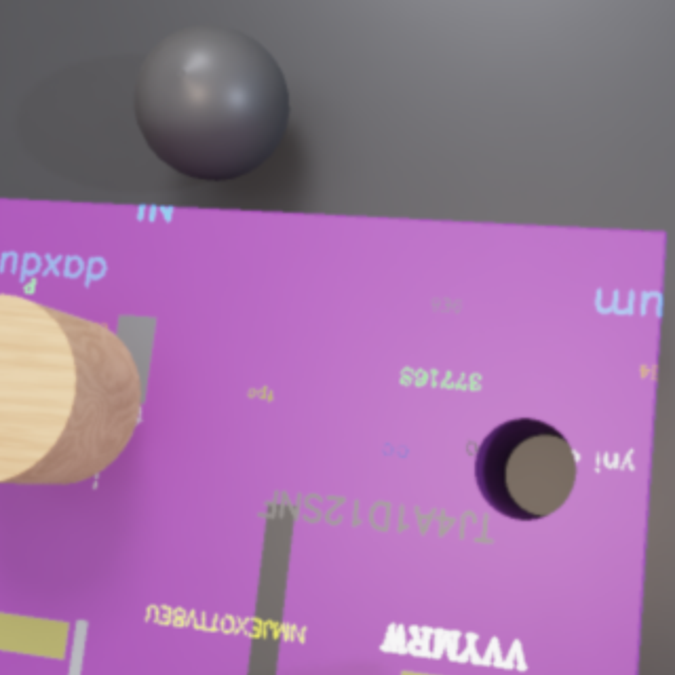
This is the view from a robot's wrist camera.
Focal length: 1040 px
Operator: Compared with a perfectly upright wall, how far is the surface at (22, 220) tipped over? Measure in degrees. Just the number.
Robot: 90
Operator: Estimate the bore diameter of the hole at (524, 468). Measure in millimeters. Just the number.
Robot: 21
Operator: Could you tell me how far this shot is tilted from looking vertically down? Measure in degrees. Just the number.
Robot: 18
